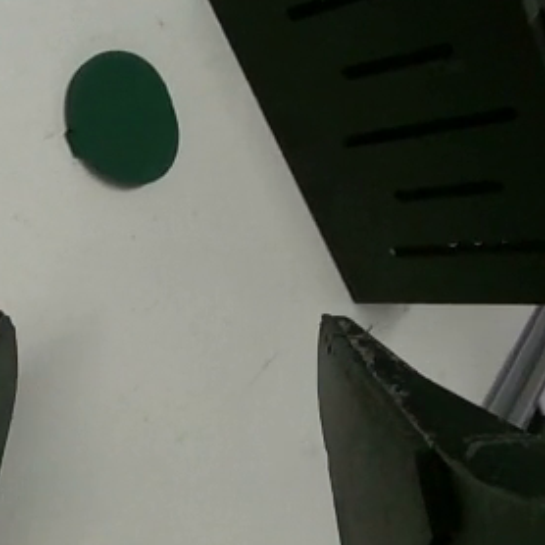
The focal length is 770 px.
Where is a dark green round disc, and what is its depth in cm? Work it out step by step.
Location: (120, 110)
Edges: (121, 51), (121, 183)
Apparent size = 183 - 51 = 132 px
Real size ≈ 5.1 cm
Distance = focal length * real size / apparent size = 770 * 5.1 / 132 = 29.7 cm
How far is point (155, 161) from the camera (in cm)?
30.7
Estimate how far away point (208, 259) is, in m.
0.33
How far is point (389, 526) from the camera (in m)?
0.09
